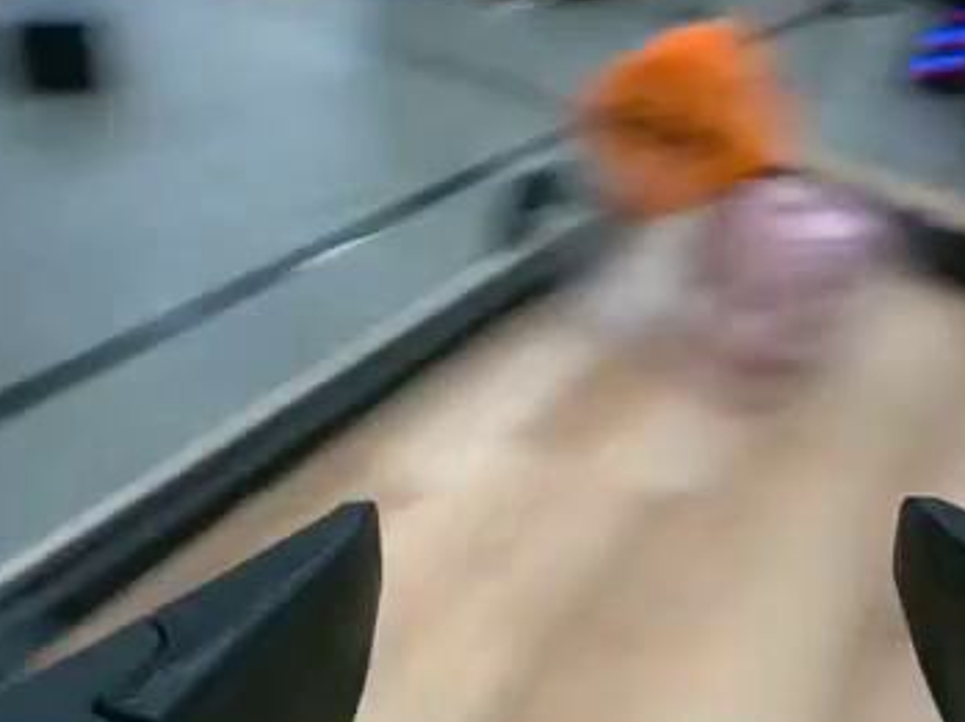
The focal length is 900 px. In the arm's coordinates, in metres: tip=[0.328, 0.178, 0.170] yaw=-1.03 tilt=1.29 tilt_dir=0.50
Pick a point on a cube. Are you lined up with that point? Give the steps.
Cube: pixel (692, 114)
Going straight down, the gripper lands: below the picture
Offset right in the picture ≈ 0.061 m
Offset up in the picture ≈ 0.358 m
Picture right, in the arm's axes = (cos(yaw), sin(yaw)) = (cos(-1.03), sin(-1.03)) = (0.515, -0.857)
Picture up, in the arm's axes = (-sin(yaw), cos(yaw)) = (0.857, 0.515)
Move = offset right × picture right + offset up × picture up = 0.061 × (0.515, -0.857) + 0.358 × (0.857, 0.515) = (0.338, 0.132) m
Goal = tip + move = (0.328, 0.178) + (0.338, 0.132) = (0.666, 0.310) m
Length of the move = √(0.338² + 0.132²) = 0.363 m
Lined up (within 0.02 m)? 0.363 ≥ 0.02, so no
